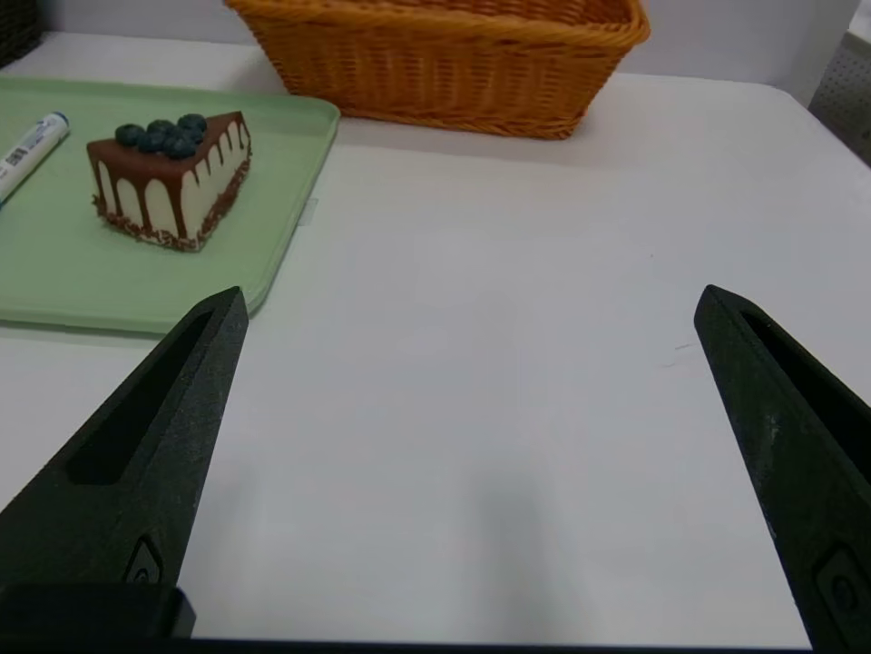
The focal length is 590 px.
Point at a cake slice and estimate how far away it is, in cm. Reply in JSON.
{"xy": [170, 180], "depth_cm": 28.9}
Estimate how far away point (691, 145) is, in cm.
45.4
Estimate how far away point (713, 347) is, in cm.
11.3
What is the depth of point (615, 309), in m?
0.30
